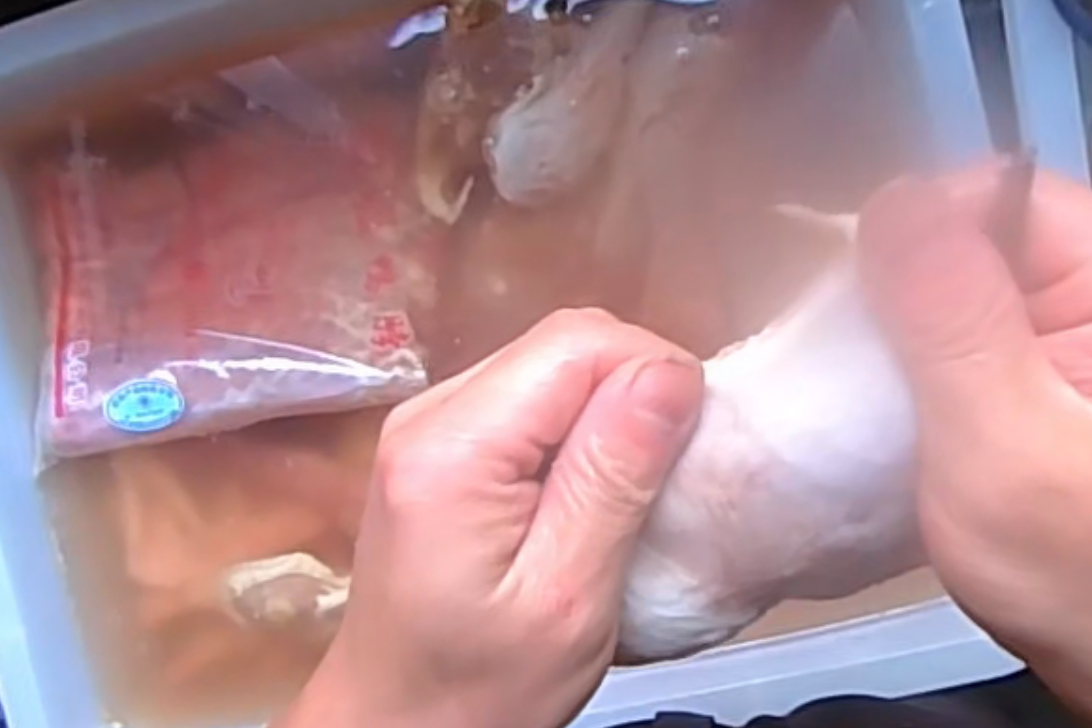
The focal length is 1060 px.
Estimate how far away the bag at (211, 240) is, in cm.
55.4
